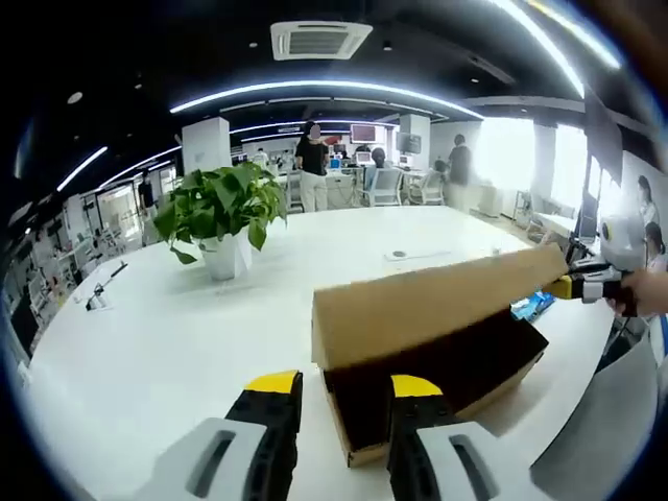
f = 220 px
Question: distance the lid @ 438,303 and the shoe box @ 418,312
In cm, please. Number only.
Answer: 2.0

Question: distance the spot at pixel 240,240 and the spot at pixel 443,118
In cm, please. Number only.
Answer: 630.9

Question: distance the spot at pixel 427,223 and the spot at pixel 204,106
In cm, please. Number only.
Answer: 521.2

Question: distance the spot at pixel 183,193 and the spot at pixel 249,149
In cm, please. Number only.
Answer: 613.5

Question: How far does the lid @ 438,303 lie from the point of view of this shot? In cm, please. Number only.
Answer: 12.8

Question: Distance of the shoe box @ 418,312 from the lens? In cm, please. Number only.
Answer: 11.9

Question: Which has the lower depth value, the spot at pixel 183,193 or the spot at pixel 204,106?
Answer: spot at pixel 183,193

